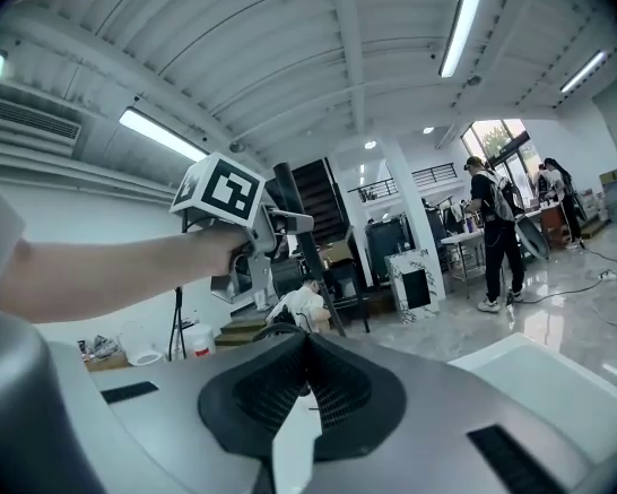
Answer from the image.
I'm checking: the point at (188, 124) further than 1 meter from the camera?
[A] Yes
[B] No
[A] Yes
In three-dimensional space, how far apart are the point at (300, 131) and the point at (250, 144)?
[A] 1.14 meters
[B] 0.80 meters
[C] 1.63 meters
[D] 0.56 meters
[A] 1.14 meters
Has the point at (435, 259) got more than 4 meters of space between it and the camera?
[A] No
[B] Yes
[A] No
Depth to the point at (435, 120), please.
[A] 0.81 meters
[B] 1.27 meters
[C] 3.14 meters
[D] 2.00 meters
[C] 3.14 meters
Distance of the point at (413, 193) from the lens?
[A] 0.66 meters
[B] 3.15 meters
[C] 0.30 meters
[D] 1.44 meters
[B] 3.15 meters
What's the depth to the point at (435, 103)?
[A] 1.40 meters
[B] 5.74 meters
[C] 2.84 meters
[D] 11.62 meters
[C] 2.84 meters
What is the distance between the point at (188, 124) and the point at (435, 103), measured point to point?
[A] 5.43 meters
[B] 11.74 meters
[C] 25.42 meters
[A] 5.43 meters
